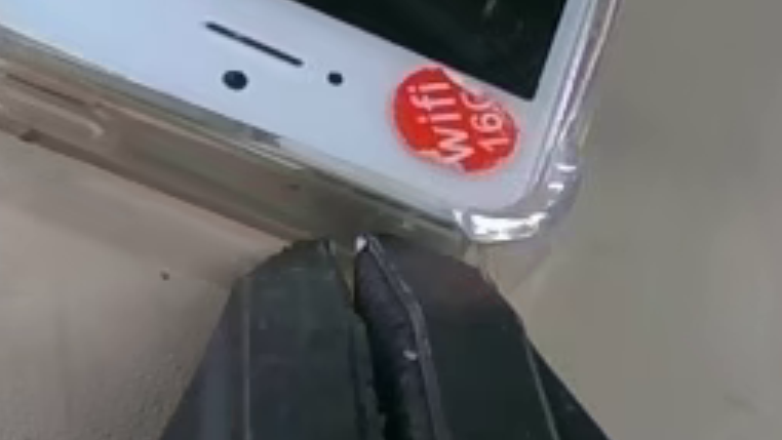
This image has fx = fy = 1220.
The small red sticker: how wide? -> Maybe 11 millimetres.
If I'm looking through this camera, how far away is the small red sticker? -> Looks like 106 millimetres.
